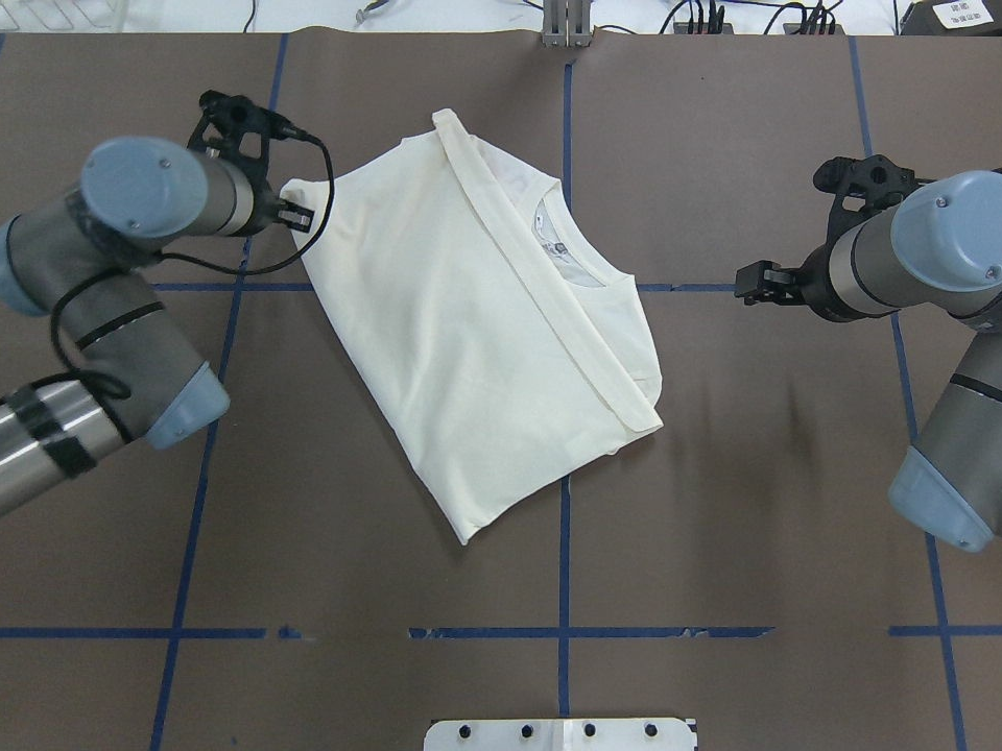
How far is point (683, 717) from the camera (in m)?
0.720
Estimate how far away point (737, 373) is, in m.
0.859
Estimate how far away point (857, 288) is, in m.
0.568
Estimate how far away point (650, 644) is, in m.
0.756
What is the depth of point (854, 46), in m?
1.036
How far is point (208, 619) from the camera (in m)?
0.759
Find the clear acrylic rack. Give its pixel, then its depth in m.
(19, 16), 1.160 m
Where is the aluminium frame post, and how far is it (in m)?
(566, 23), 0.990 m
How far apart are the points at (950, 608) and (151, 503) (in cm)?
86.6
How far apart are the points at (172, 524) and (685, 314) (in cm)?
62.3
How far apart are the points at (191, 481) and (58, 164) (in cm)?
48.2
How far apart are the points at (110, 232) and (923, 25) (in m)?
1.119
